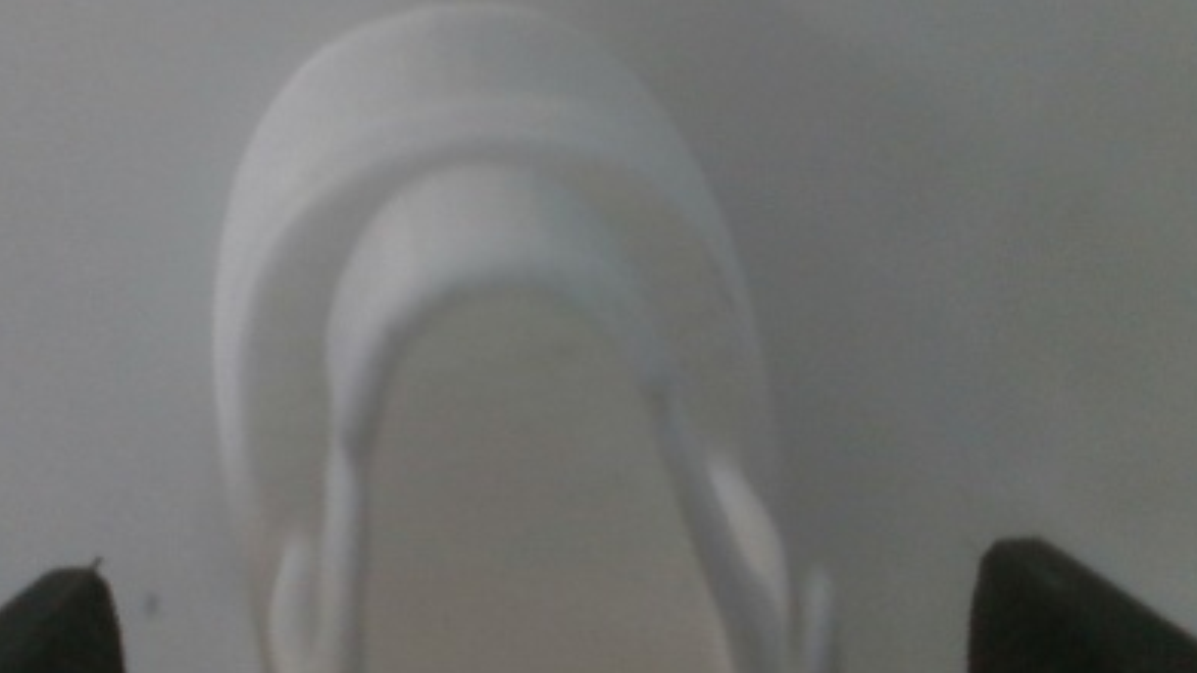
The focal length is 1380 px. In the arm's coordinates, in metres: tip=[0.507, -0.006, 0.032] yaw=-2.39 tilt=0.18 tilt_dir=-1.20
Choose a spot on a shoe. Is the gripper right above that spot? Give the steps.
Shoe: at (506, 423)
Spot straight below the gripper: (540, 543)
Gap right in the image: about -0.003 m
Gap up in the image: about 0.013 m
Image right, in the arm's axes = (cos(yaw), sin(yaw)) = (cos(-2.39), sin(-2.39)) = (-0.731, -0.683)
Image up, in the arm's axes = (-sin(yaw), cos(yaw)) = (0.683, -0.731)
Move = gap right * image right + gap up * image up = -0.003 * (-0.731, -0.683) + 0.013 * (0.683, -0.731) = (0.011, -0.007) m
Target = tip + move = (0.507, -0.006) + (0.011, -0.007) = (0.518, -0.013) m
Distance to move = sqrt(0.011^2 + (-0.007)^2) = 0.013 m
Lined up (within 0.02 m)? 0.013 < 0.02, so yes
